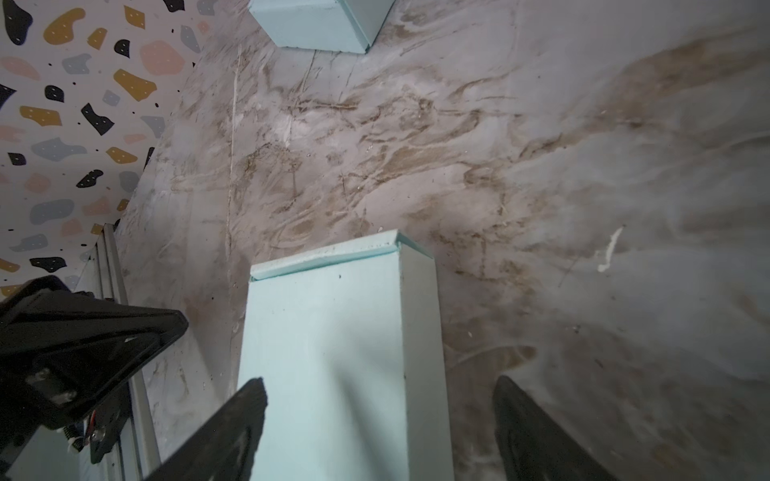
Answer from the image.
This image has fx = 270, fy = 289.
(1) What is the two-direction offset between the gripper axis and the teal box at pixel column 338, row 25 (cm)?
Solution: left by 2.8cm, up by 13.0cm
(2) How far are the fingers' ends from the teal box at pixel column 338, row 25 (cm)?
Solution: 23.3cm
